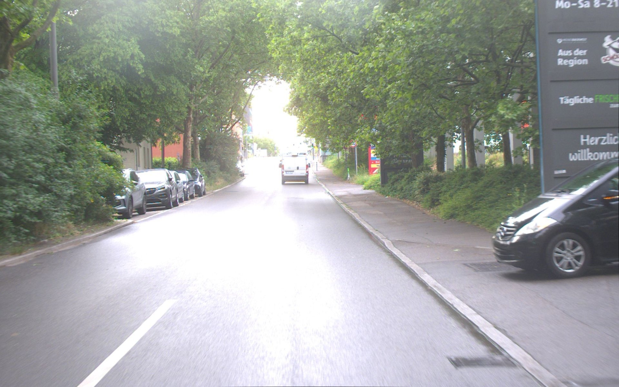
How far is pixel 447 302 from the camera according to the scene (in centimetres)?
1274

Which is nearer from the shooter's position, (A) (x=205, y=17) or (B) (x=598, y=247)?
(B) (x=598, y=247)

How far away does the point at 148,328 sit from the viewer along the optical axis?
10.9m

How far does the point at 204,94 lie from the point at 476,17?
45.8 m

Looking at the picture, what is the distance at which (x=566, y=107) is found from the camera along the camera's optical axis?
831 inches

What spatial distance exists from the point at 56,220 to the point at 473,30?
10.3m

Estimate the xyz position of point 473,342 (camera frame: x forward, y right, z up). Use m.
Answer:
(9.86, 1.48, -1.36)

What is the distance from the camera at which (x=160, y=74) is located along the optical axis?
6014cm

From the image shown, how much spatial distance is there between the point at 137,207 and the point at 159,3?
82.1 ft

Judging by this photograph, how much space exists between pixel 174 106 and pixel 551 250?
48.2 metres

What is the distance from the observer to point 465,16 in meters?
27.1

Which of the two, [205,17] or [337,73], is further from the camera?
[205,17]

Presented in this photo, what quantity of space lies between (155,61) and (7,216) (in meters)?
44.3

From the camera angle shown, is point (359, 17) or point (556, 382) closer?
point (556, 382)

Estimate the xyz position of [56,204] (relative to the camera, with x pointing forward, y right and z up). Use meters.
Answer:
(21.29, -4.84, -0.30)

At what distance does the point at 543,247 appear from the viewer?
14.0m

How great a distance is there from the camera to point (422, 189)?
137 ft

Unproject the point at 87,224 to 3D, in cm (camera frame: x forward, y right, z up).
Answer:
(2718, -540, -85)

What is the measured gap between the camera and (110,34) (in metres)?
56.2

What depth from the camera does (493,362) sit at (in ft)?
29.4

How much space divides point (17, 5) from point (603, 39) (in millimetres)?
13143

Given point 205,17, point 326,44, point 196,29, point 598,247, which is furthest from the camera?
point 205,17

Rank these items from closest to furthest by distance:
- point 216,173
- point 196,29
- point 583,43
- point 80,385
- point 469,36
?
point 80,385 < point 583,43 < point 469,36 < point 196,29 < point 216,173
